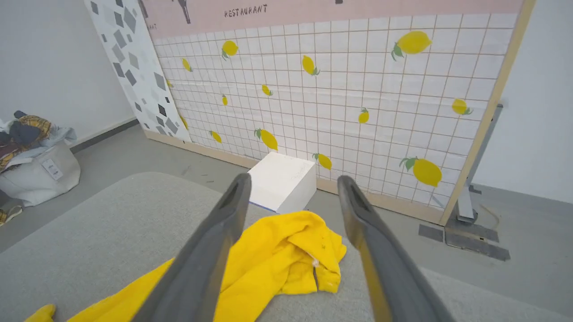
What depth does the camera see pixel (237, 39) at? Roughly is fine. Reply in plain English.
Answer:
Measured from the camera, pixel (237, 39) is 76 centimetres away.
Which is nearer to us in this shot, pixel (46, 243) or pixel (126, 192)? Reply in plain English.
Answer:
Of pixel (46, 243) and pixel (126, 192), the shallower in depth is pixel (46, 243).
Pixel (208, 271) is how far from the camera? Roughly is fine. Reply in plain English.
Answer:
The estimated depth of pixel (208, 271) from the camera is 7 centimetres.
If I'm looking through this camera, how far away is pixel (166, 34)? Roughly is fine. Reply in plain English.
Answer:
Pixel (166, 34) sits 92 centimetres from the camera.
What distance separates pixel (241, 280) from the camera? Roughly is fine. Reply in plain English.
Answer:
Along the camera's viewing axis, pixel (241, 280) is 26 centimetres out.
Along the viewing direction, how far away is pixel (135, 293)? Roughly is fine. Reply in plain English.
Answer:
The camera is separated from pixel (135, 293) by 25 centimetres.
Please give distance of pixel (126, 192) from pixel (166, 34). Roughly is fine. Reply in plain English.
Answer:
Pixel (126, 192) and pixel (166, 34) are 77 centimetres apart.
